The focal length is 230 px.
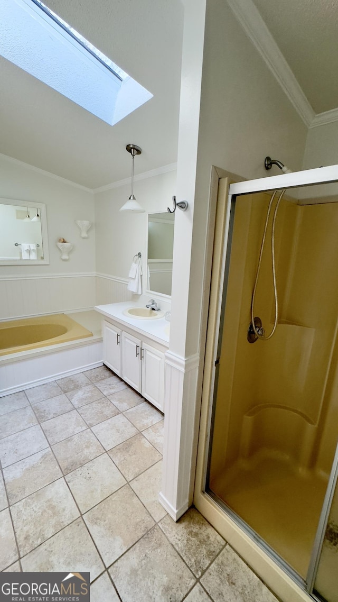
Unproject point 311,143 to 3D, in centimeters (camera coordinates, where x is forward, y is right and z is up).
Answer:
(164, 103, 113)

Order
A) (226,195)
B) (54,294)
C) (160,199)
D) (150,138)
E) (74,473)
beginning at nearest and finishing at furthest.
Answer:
(226,195), (74,473), (150,138), (160,199), (54,294)

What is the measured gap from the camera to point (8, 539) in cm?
116

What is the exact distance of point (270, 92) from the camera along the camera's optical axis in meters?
1.25

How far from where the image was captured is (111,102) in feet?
5.60

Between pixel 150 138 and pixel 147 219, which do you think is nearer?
pixel 150 138

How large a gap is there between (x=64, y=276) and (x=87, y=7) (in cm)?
277

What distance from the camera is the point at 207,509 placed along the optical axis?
1.28 metres

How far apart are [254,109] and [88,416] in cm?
248

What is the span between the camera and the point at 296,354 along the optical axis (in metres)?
1.67

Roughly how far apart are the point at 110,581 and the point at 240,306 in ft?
4.72

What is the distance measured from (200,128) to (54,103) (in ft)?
4.68

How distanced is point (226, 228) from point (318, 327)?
1.06 metres

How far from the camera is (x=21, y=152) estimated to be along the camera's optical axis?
98.5 inches

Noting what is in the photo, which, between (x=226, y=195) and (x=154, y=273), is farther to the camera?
(x=154, y=273)

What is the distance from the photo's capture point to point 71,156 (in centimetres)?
241

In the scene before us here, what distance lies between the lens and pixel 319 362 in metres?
1.56

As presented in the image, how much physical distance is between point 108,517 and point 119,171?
9.74ft

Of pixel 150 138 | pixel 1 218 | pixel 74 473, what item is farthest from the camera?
pixel 1 218

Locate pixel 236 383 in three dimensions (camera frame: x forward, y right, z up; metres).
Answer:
(1.46, 0.43, -0.53)

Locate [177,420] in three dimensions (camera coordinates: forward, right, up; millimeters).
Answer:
(1177, 45, -617)

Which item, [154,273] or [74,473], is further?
[154,273]

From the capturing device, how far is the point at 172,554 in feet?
3.69
